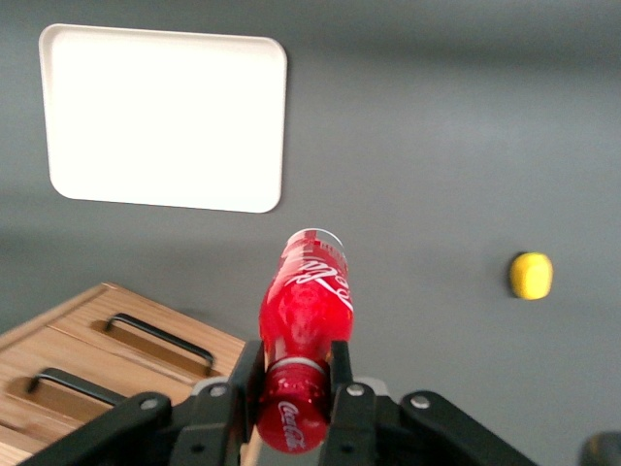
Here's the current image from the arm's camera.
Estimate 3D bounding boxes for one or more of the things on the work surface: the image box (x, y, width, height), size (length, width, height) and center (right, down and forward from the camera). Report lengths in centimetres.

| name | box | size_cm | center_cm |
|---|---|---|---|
| yellow foam object | [509, 252, 44, 48] | [7.5, 5.5, 4.1] | [36.2, 6.8, 60.9] |

